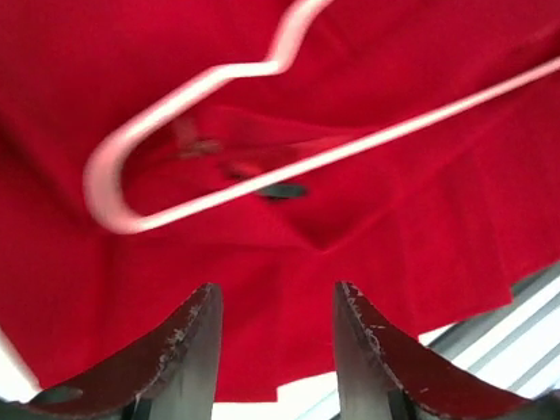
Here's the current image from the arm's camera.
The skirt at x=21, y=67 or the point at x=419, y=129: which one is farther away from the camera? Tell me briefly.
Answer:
Probably the point at x=419, y=129.
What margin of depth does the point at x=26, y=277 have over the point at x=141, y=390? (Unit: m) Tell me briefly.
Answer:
About 0.134 meters.
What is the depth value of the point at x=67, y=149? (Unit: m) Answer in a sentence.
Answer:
Its depth is about 0.209 meters.
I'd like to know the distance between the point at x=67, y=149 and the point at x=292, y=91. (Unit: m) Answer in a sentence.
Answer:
It comes to 0.103 meters.
